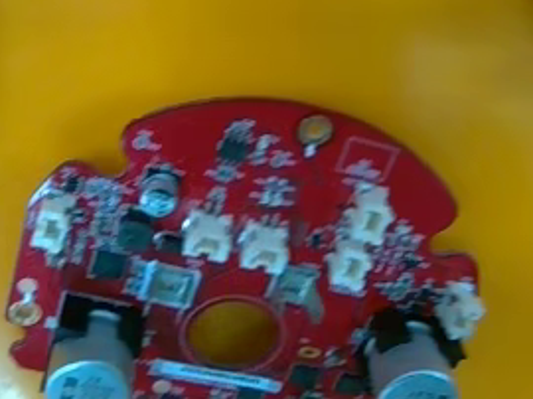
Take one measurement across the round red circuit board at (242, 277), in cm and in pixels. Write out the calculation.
True size ≈ 8.4 cm
Edge pixels: (24, 233), (430, 316)
Size in the image = √((430 − 24)² + (316 − 233)²) = 414 px
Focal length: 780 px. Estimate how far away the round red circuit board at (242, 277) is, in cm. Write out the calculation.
Distance = focal length × true size / size in the image = 780 × 8.4 / 414 = 15.8 cm
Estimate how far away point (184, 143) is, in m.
0.140
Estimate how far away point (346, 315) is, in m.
0.159
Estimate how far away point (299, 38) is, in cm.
15.0
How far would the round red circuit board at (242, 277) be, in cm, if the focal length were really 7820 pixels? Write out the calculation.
Distance = focal length × true size / size in the image = 7820 × 8.4 / 414 = 158.7 cm
